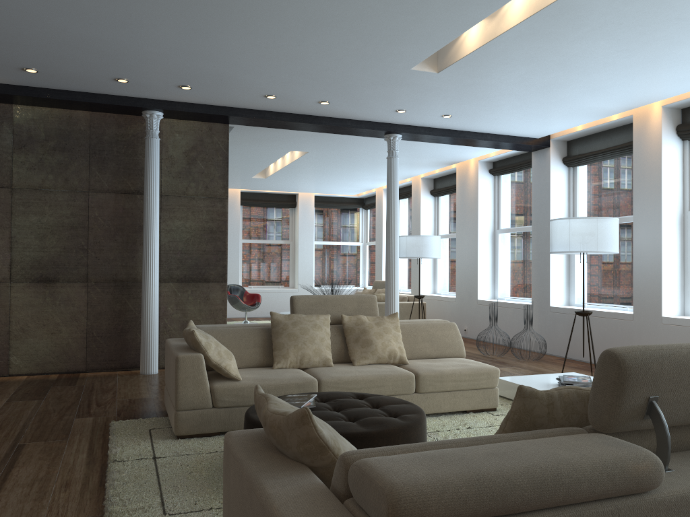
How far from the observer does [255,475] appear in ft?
5.53

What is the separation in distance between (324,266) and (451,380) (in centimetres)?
1050

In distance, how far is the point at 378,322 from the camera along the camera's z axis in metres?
5.07

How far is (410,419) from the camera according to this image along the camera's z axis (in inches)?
128

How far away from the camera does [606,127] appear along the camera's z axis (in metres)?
7.60

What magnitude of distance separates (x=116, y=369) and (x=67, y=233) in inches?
63.0

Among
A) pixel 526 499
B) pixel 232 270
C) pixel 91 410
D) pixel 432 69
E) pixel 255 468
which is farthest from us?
pixel 232 270

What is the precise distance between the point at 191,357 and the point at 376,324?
1662 mm

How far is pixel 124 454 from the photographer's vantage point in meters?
3.68

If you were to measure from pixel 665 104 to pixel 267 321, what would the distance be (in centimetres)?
876

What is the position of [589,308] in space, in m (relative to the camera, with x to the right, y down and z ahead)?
(3.21, 0.66, 7.82)

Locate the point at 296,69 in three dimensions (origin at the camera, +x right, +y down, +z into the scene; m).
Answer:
(-0.44, -1.73, 5.48)

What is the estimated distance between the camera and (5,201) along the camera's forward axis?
20.8 feet

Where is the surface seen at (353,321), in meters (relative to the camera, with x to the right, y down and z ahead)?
(0.07, 0.53, 5.05)

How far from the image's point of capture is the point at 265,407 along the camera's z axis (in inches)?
75.5

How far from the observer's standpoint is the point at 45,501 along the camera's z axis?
2.97 m

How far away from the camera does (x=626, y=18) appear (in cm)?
431

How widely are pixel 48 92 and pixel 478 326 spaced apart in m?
7.08

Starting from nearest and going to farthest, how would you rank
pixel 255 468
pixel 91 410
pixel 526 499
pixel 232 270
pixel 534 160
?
pixel 526 499
pixel 255 468
pixel 91 410
pixel 534 160
pixel 232 270

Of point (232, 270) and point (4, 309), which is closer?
point (4, 309)

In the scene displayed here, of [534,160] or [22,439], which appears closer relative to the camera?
[22,439]

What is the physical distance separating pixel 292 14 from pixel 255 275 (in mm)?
10559
